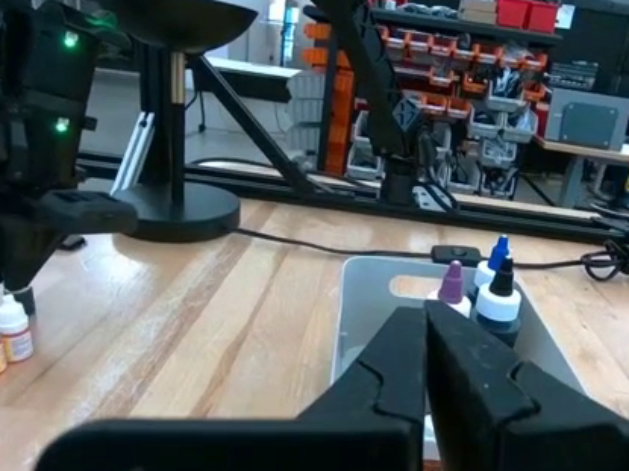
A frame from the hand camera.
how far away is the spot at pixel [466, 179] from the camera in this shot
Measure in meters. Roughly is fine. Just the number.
2.2
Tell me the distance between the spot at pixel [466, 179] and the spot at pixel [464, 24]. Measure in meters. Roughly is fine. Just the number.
0.7
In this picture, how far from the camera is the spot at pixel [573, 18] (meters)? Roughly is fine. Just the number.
3.4
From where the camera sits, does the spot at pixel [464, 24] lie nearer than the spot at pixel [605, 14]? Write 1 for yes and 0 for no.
1
